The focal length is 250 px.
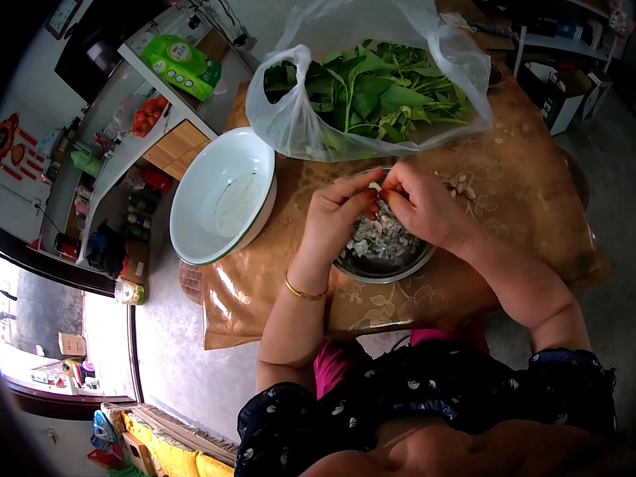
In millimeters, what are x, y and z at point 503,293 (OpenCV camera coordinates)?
(224, 70, 230)

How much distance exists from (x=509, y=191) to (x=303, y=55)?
0.38m

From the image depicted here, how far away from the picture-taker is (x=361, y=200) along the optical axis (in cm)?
28.3

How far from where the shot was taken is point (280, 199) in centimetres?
48.5

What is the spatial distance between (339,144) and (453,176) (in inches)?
8.17

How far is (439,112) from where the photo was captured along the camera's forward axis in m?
0.36

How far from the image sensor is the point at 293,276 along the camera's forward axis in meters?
0.31

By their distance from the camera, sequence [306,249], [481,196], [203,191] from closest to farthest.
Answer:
[306,249]
[481,196]
[203,191]

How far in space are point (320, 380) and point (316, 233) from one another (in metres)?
0.47

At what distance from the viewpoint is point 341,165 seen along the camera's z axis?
0.45 metres

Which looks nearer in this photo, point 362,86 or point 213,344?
point 362,86

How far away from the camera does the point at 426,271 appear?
13.32 inches

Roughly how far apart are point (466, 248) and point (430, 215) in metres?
0.06

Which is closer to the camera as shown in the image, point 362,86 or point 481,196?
point 362,86

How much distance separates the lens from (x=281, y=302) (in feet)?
1.07

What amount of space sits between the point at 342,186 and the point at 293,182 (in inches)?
8.93

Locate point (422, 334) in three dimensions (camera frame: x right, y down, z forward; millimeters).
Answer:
(227, 218, 482)

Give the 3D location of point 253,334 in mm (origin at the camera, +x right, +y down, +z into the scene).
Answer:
(-129, 184, 438)

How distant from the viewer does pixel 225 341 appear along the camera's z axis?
466 millimetres

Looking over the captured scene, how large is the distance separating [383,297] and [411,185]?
7.23 inches

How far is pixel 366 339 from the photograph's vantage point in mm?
1075

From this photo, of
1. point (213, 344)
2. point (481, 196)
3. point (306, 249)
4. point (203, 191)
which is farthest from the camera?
point (203, 191)

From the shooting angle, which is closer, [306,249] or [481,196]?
[306,249]
